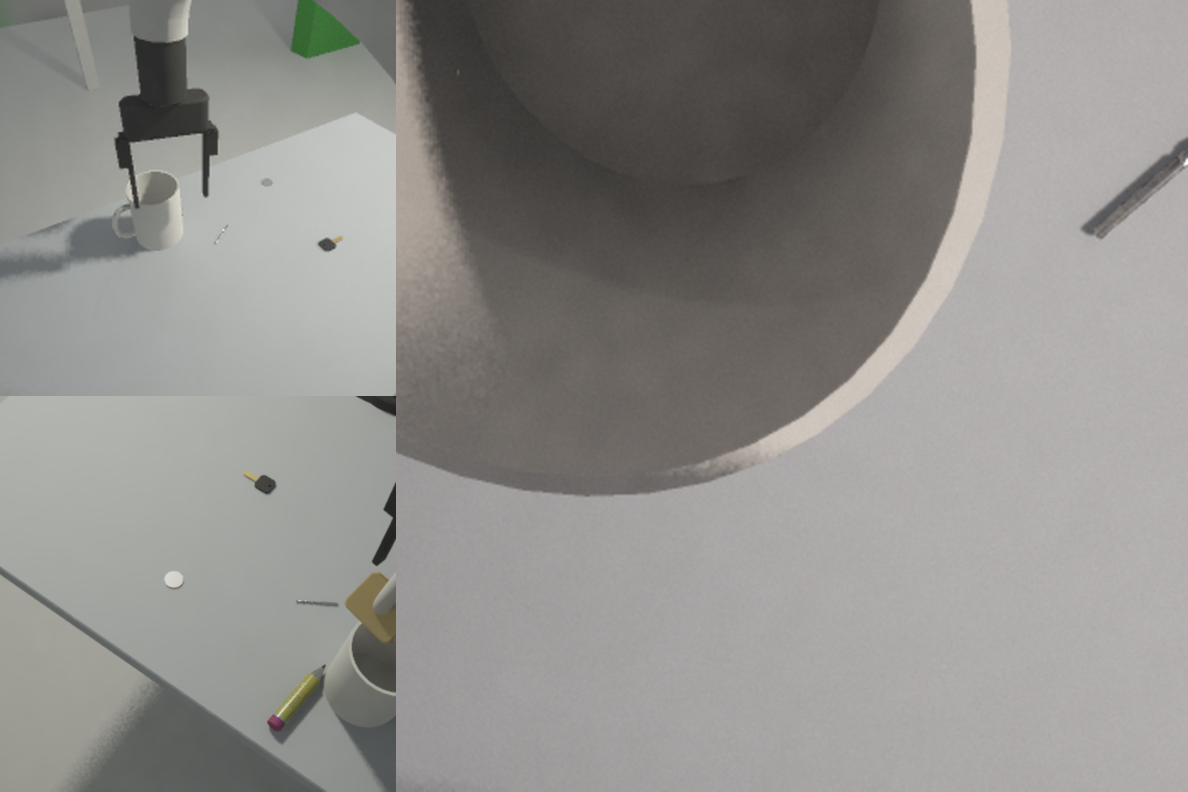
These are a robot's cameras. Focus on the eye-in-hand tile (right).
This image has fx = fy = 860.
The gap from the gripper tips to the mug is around 107 millimetres.
